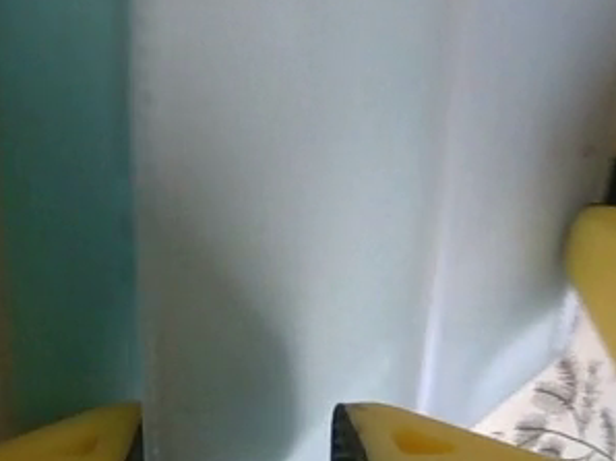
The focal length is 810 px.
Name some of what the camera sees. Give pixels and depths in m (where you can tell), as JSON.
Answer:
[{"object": "teal card", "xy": [58, 205], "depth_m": 0.082}, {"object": "clear sleeve", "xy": [290, 164]}]

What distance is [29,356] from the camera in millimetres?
88

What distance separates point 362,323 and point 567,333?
8.3 centimetres

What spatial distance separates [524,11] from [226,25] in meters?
0.060

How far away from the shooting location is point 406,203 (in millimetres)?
122

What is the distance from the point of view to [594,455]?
24.0 cm

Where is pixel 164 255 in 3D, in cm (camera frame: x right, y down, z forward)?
(-1.6, 0.3, 9.1)

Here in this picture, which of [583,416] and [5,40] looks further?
[583,416]

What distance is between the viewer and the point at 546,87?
0.458 feet

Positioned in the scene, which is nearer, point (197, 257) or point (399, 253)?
point (197, 257)

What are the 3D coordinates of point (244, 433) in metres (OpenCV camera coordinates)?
(-0.009, 0.027, 0.113)

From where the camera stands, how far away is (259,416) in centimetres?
11.4

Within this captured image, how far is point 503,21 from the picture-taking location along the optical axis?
0.124 m

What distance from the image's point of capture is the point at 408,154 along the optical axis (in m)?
0.117

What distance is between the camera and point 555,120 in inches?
5.75

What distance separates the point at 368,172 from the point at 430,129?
14mm
